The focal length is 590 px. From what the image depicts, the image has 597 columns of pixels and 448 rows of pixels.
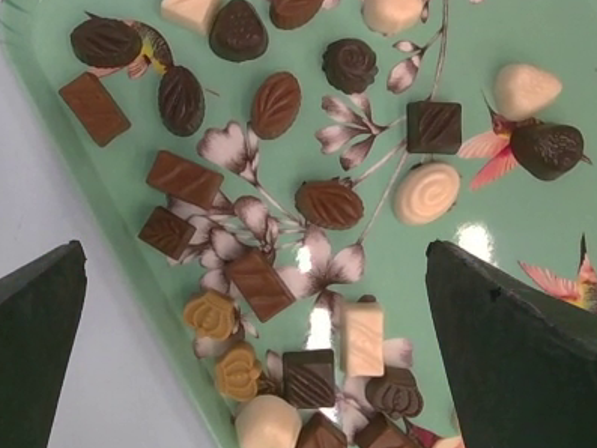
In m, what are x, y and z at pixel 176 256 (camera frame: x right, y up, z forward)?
(-0.062, -0.016, 0.298)

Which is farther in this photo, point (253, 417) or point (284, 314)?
point (284, 314)

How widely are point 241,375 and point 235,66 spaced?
158 mm

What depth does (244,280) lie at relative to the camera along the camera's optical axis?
0.293 meters

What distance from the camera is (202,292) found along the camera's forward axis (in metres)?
0.302

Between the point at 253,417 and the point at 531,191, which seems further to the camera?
the point at 531,191

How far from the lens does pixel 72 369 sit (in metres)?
0.301

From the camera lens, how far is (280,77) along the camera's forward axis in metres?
0.295

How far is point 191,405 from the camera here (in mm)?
306

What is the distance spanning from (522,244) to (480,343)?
0.715 feet

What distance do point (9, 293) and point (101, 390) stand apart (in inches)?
8.48

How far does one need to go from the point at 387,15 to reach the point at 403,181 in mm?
86

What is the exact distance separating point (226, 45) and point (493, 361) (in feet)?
0.752

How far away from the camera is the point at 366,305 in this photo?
0.302 m

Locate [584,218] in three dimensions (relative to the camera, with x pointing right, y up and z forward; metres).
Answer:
(0.152, 0.003, 0.321)

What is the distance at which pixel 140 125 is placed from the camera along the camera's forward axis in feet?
0.990

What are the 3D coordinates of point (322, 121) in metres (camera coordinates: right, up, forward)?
(0.012, 0.055, 0.310)

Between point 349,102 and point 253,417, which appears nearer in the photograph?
point 253,417

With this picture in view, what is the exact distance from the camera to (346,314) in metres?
0.298

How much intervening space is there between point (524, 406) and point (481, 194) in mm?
230

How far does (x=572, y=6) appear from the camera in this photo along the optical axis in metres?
0.323
